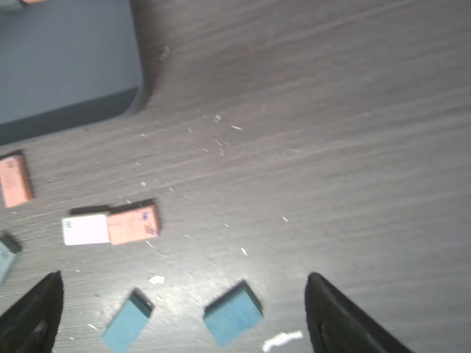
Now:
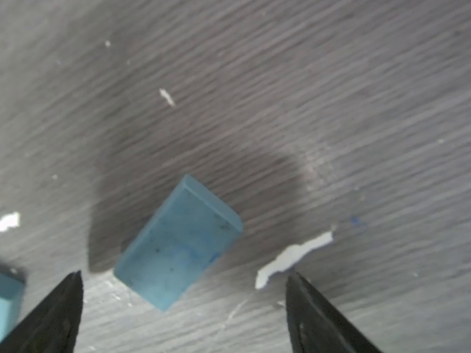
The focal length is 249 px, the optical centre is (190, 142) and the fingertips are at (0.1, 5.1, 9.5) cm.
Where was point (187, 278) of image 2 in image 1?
[235, 333]
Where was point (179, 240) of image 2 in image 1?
[237, 314]
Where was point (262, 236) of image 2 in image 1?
[271, 324]
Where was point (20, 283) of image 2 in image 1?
[149, 310]
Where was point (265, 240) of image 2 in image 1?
[271, 326]
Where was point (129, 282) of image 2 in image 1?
[209, 326]
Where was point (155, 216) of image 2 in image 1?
[229, 301]
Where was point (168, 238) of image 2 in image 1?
[232, 311]
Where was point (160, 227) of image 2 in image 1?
[230, 306]
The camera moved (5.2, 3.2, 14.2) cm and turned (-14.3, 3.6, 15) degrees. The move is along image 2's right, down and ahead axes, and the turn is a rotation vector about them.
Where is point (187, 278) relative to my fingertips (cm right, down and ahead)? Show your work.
Match in image 1: (235, 333)
Lens distortion: small, but non-square pixels can throw off triangulation
Estimated depth ≈ 8.8 cm
Right of the camera ≈ -0.1 cm
Down from the camera ≈ 4.5 cm
From the fingertips = (right, down, depth) - fingertips = (-0.1, 4.5, 8.8) - (0.1, 5.1, 9.5) = (-0.2, -0.6, -0.7) cm
Is that point where the fingertips would close? yes
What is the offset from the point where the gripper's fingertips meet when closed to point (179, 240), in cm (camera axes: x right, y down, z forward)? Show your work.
Match in image 1: (237, 314)
Lens distortion: small
Without the rotation = (237, 314) rotated by (14.3, -3.6, -15) degrees = (246, 220)
Disparity in x = 246 - 179 = 67 px
Pixels from centre = 246 - 190 = 56 px
Depth = (focal length * move right - pixels from centre * move ahead) / disparity = (249 * 5.2 - 56 * 14.2) / 67 = (1294.8 - 795.2) / 67 = 499.6 / 67 = 7.5 cm
Right of the camera ≈ -0.3 cm
Down from the camera ≈ 2.7 cm
From the fingertips = (right, down, depth) - fingertips = (-0.3, 2.7, 7.5) - (0.1, 5.1, 9.5) = (-0.4, -2.4, -2.0) cm
Is that point where the fingertips would close? no
